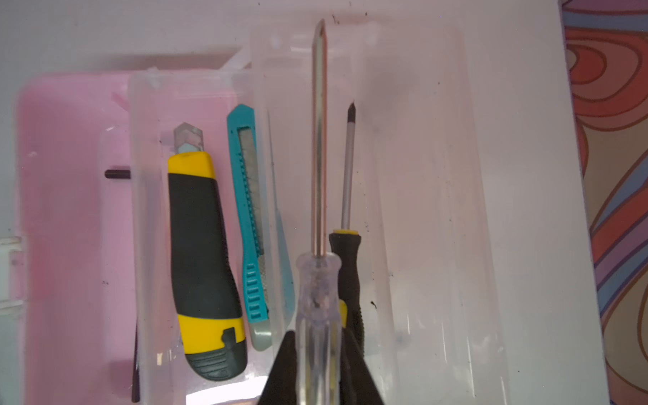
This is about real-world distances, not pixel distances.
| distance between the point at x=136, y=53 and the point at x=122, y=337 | 27 centimetres |
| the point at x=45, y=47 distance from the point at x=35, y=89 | 12 centimetres |
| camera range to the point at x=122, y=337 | 22 centimetres |
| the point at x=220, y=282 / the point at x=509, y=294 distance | 32 centimetres |
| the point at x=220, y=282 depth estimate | 15 centimetres |
